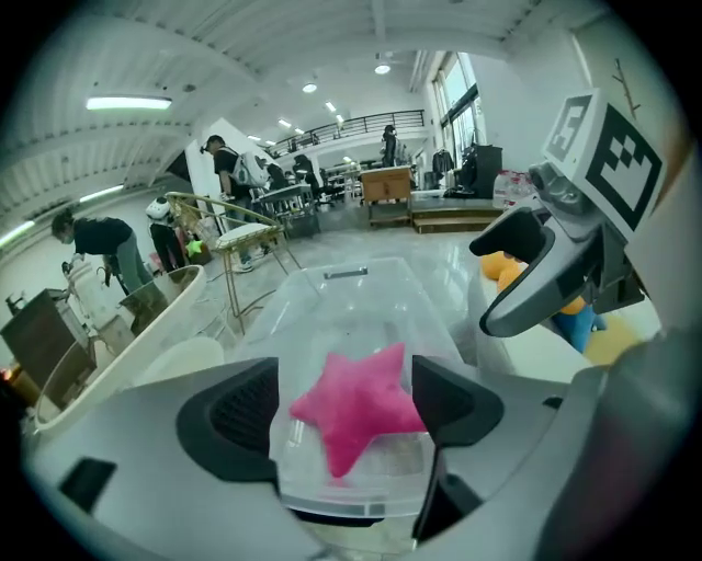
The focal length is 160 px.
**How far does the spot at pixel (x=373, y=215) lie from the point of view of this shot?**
239 centimeters

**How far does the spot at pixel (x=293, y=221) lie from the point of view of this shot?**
256 centimeters

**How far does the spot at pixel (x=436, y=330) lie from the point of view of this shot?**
31 centimeters

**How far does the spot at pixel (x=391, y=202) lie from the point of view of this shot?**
225 centimeters

